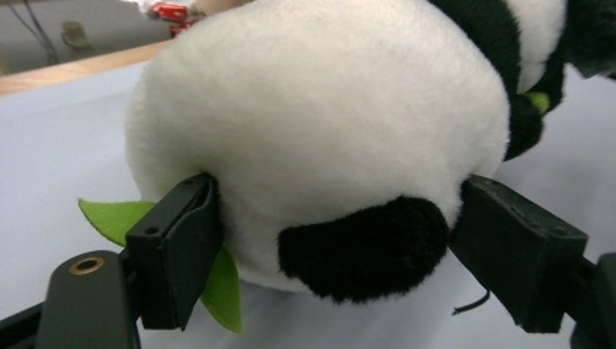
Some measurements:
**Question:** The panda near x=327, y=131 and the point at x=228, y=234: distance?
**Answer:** 0.044 metres.

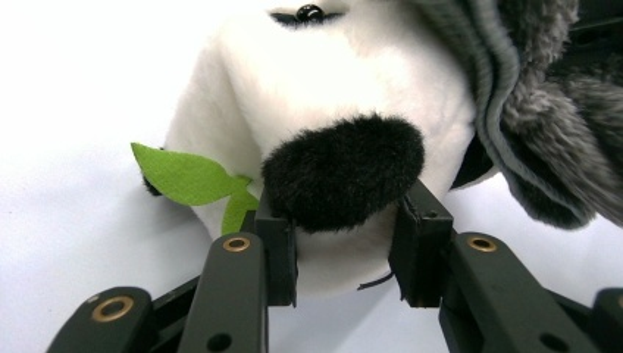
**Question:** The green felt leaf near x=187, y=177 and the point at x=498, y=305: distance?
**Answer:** 0.091 metres.

